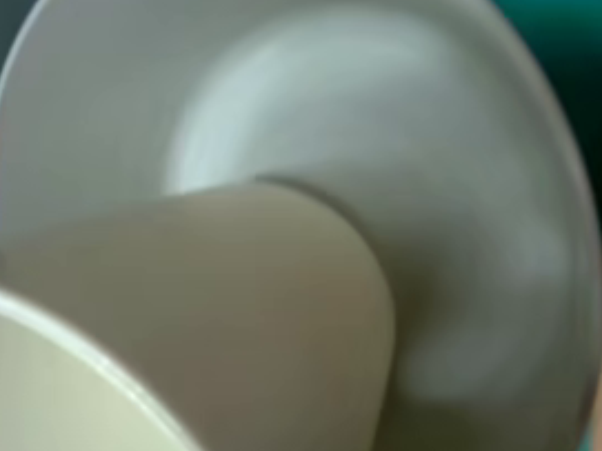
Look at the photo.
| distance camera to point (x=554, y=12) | 130mm |
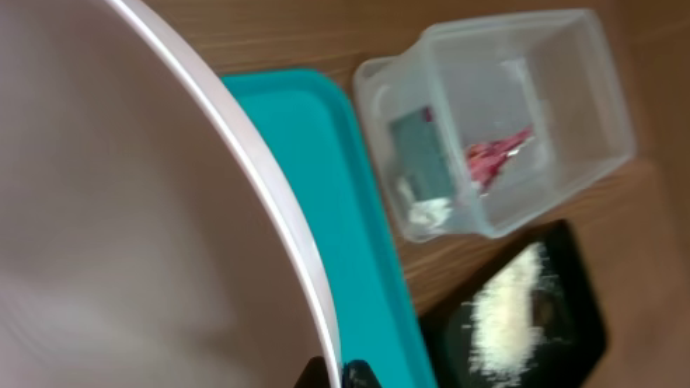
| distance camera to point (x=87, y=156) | 101mm |
